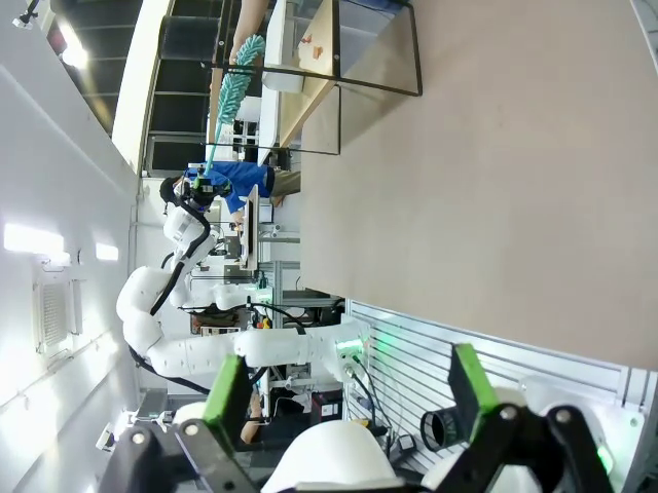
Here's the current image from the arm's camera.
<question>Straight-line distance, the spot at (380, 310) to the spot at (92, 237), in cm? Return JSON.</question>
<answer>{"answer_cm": 375.8}</answer>
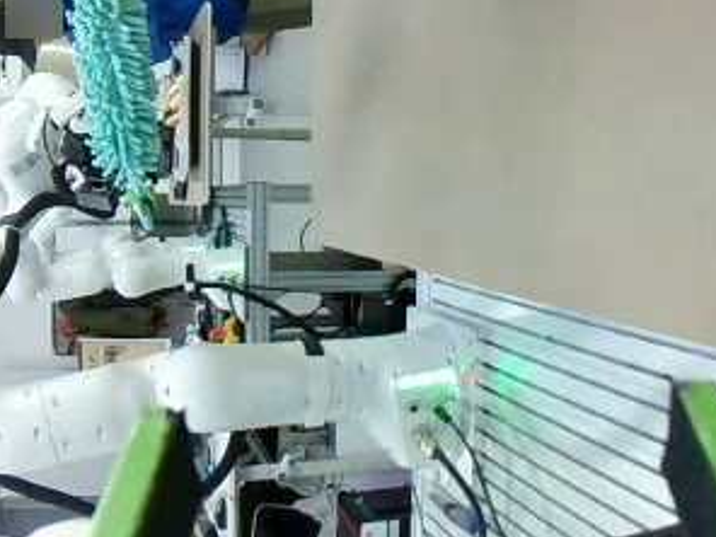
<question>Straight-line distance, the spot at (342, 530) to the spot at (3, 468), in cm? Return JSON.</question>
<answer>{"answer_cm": 166.6}</answer>
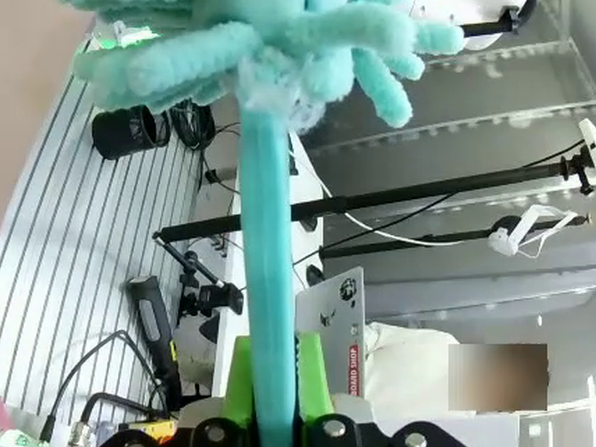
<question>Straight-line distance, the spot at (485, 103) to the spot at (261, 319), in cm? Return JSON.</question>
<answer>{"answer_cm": 359.9}</answer>
